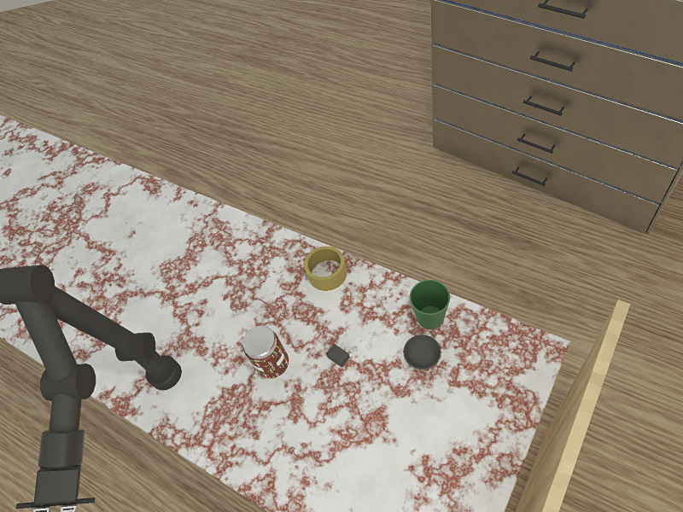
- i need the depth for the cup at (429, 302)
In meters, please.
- approx. 1.18 m
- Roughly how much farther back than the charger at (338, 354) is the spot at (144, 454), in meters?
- approx. 0.61 m
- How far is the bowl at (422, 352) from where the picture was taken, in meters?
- approx. 1.14 m
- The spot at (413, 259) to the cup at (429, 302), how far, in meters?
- approx. 0.83 m
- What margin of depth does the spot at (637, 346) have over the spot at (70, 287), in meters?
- approx. 0.33 m
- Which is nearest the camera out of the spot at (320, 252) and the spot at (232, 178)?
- the spot at (320, 252)
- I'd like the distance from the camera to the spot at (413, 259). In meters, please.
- approx. 2.01 m
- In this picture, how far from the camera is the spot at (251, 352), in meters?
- approx. 1.07 m
